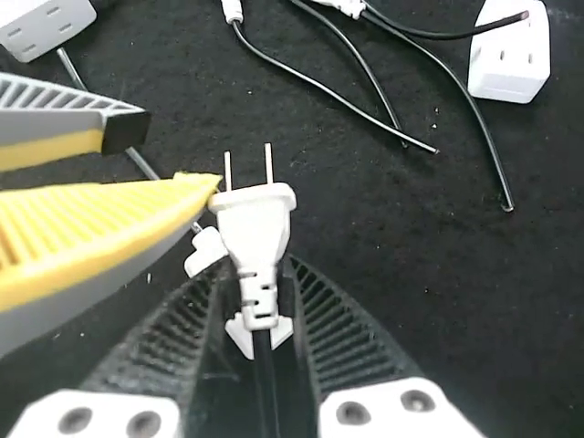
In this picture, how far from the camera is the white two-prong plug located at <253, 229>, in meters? roughly 0.114 m
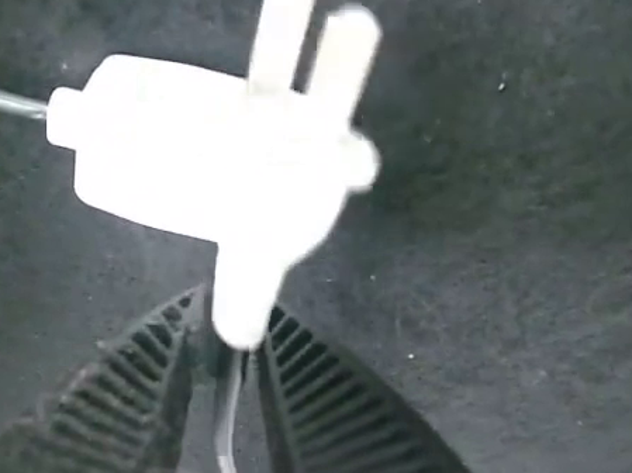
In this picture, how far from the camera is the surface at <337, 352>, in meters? roughly 0.109 m
